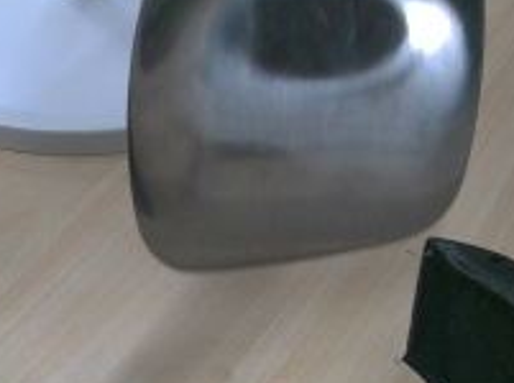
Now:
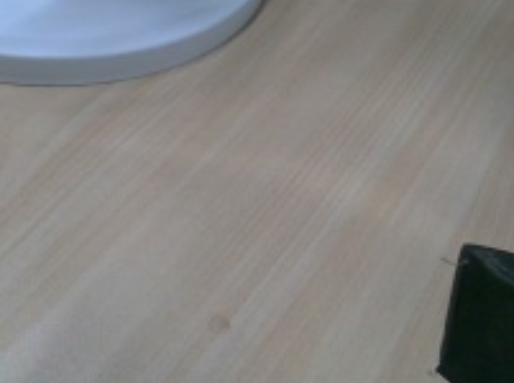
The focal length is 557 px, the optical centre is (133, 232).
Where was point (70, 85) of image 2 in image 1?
[94, 155]
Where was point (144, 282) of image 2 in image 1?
[155, 335]
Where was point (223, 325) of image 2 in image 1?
[225, 376]
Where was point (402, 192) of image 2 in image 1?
[397, 253]
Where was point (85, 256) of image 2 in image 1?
[103, 311]
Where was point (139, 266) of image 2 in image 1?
[151, 321]
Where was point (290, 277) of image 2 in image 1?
[288, 332]
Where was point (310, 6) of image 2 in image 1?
hidden
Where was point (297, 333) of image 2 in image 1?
out of view
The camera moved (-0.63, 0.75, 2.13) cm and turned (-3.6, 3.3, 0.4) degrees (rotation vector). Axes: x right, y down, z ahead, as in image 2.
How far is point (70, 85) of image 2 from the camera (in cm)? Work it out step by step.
Same point in image 1: (94, 155)
Lens distortion: small
Corrected for the turn = (94, 155) rotated by (3.6, -3.3, -0.4) degrees = (60, 119)
Disparity in y = 119 − 85 = 34 px
Pixels from centre = 119 − 232 = -113 px
Depth = (focal length × move down − pixels from centre × move ahead) ÷ disparity = (557 × 0.75 − (-113) × 2.13) ÷ 34 = (417.75 − (-240.69)) ÷ 34 = 658.44 ÷ 34 = 19.4 cm
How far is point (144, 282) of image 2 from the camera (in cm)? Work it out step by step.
Same point in image 1: (155, 335)
Lens distortion: small
Corrected for the turn = (155, 335) rotated by (3.6, -3.3, -0.4) degrees = (123, 299)
Disparity in x = 123 − 144 = -21 px
Pixels from centre = 123 − 133 = -10 px
Depth = (focal length × move right − pixels from centre × move ahead) ÷ disparity = (557 × (-0.63) − (-10) × 2.13) ÷ (-21) = (-350.91 − (-21.3)) ÷ (-21) = -329.61 ÷ (-21) = 15.7 cm
